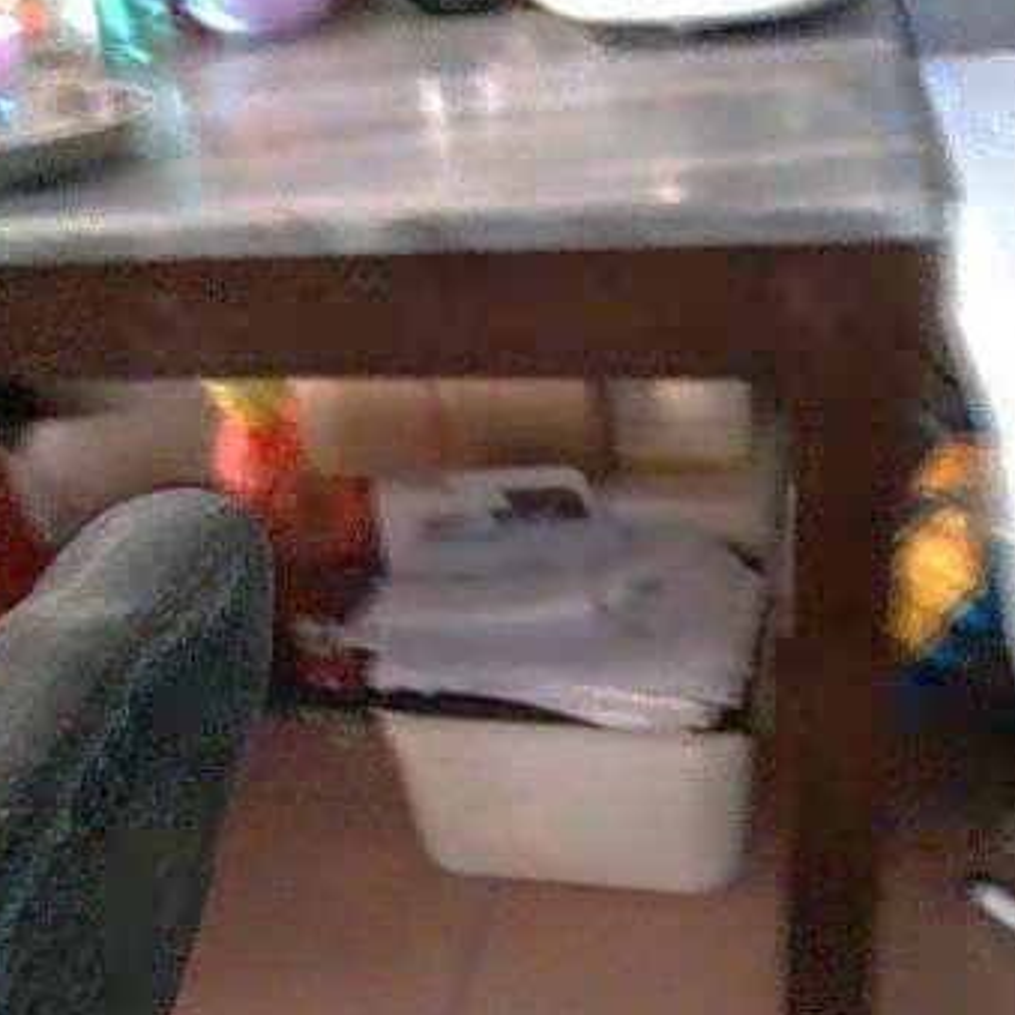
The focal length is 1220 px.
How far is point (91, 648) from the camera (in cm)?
7.4
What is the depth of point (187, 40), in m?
1.006
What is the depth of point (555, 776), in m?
1.007
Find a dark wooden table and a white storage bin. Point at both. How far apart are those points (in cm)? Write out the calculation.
Dark wooden table: at (345, 226), depth ≈ 53.6 cm
White storage bin: at (567, 738), depth ≈ 97.3 cm
Gap in the image plane ≈ 32.7 cm
Depth gap = 97.3 - 53.6 = 43.7 cm
Distance = √(gap in the image plane² + depth gap²) = √(32.7² + 43.7²) = 54.6 cm
